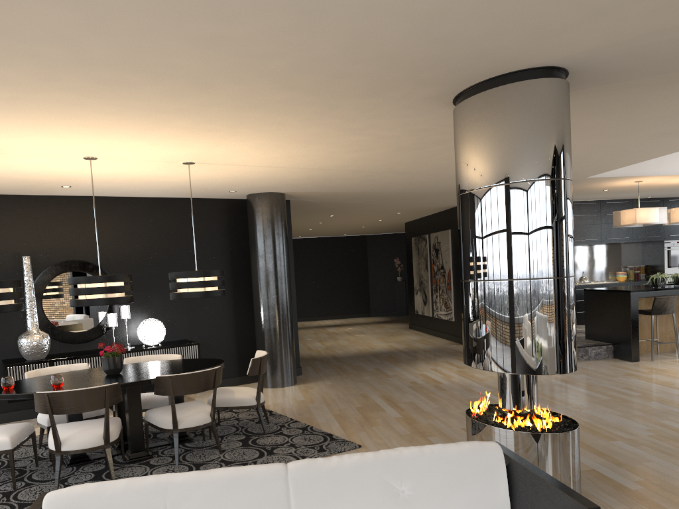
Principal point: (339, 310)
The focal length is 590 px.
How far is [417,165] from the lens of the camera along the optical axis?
660 centimetres

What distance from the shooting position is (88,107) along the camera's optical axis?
3.76 meters

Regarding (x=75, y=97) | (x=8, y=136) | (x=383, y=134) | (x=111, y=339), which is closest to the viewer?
(x=75, y=97)

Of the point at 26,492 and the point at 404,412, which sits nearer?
the point at 26,492

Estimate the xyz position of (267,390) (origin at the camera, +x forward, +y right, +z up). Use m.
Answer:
(8.16, -1.00, -1.11)

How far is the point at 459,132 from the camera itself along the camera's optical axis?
3939 millimetres

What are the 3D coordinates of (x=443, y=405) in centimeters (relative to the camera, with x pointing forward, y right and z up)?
(670, 120, -108)

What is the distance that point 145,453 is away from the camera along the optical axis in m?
5.26

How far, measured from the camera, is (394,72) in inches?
134

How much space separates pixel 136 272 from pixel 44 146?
127 inches

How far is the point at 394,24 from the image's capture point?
2.74 m

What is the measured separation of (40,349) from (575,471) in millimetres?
5853

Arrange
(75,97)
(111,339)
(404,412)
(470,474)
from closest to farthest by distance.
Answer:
(470,474) < (75,97) < (404,412) < (111,339)

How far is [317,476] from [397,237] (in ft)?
56.7

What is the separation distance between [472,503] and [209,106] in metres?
2.94

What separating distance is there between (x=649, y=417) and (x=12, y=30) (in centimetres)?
592

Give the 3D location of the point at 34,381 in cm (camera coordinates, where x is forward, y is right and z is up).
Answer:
(523, -273, -63)

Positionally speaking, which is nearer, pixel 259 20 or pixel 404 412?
pixel 259 20

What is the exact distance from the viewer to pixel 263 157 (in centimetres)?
566

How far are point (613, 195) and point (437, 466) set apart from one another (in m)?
10.2

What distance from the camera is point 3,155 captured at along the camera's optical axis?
4959mm

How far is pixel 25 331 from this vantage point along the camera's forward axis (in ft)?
23.4

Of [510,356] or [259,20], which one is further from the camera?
[510,356]
